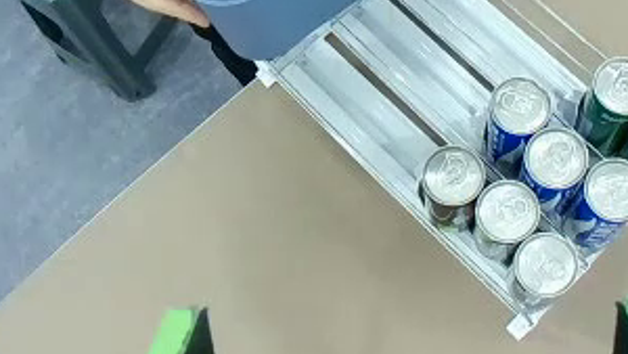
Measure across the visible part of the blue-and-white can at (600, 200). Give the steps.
Actual size ≈ 4.6 cm
Edges: (584, 184), (624, 224)
Size in the image = √((624 − 584)² + (224 − 184)²) = 57 px
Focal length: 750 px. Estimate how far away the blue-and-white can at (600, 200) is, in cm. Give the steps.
Depth = focal length × actual size ÷ size in the image = 750 × 4.6 ÷ 57 = 60.5 cm
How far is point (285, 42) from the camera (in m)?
0.554
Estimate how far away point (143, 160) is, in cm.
170.4
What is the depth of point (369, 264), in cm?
71.0
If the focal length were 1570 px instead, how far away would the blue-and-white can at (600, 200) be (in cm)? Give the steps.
Depth = focal length × actual size ÷ size in the image = 1570 × 4.6 ÷ 57 = 126.7 cm
